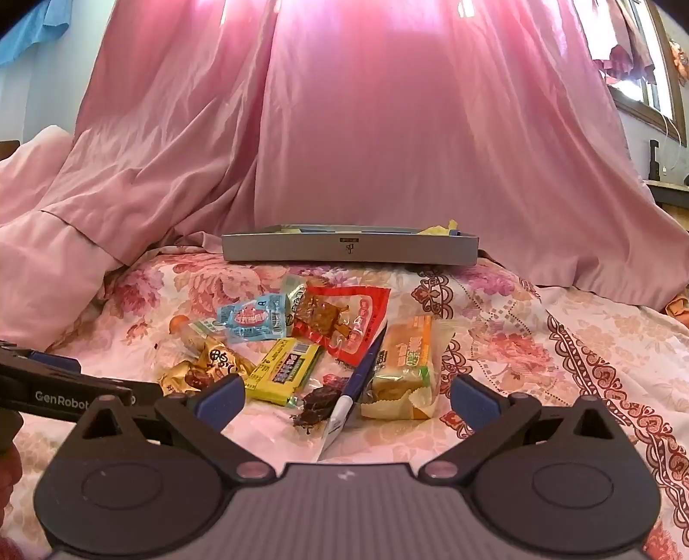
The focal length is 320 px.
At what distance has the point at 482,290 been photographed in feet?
1.23

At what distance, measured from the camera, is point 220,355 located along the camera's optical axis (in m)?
0.28

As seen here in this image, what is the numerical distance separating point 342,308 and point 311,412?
0.405ft

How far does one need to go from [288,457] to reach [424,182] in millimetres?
600

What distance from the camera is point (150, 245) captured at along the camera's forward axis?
48.0 cm

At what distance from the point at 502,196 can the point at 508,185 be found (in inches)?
1.04

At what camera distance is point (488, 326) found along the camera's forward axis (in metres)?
0.36

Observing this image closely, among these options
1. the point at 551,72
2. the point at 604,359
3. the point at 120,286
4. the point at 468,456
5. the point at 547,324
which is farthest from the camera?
the point at 551,72

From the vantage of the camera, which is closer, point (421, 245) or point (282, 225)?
point (421, 245)

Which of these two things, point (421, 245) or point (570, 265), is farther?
point (570, 265)

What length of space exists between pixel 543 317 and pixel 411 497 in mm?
383

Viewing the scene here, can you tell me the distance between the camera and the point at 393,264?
41.4 cm

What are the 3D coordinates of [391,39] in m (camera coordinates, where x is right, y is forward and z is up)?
(0.105, 0.577, 0.556)

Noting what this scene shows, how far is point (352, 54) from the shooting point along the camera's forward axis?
1.794ft

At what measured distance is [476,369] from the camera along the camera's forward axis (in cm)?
29.7

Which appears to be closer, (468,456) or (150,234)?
(468,456)

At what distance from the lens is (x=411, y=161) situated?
0.64 metres

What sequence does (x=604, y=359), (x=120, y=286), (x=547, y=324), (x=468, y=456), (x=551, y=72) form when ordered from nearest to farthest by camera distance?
(x=468, y=456), (x=604, y=359), (x=547, y=324), (x=120, y=286), (x=551, y=72)

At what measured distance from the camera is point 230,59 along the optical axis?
1.961ft

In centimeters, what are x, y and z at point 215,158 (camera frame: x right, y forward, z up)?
(-27.6, 61.8, 26.4)

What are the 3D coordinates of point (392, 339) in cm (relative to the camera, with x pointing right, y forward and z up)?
(4.4, 28.5, -5.3)

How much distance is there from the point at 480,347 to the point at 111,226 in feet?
1.77

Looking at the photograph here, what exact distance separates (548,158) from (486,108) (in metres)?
0.17
